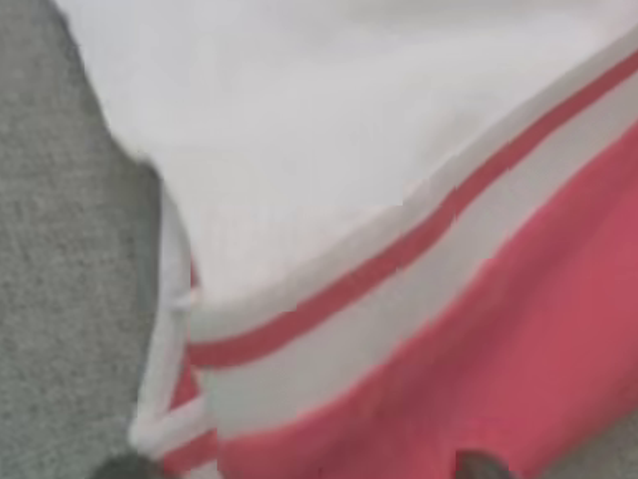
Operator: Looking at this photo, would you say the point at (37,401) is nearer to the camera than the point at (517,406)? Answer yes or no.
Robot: yes
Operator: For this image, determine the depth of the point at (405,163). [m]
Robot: 0.129
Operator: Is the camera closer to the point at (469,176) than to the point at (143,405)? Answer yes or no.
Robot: no
